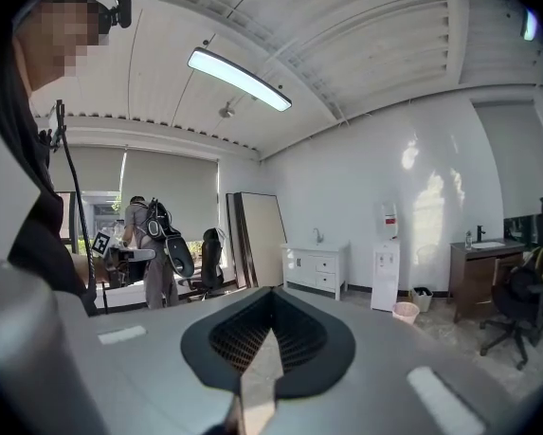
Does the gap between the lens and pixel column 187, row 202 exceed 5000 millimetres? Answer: no
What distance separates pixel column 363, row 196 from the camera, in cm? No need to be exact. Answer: approximately 191 centimetres
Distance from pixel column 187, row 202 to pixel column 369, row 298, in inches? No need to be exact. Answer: approximately 134 inches
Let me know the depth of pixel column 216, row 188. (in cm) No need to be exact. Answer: approximately 286 centimetres
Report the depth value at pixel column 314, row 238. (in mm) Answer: approximately 2542 millimetres
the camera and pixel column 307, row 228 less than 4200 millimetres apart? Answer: yes
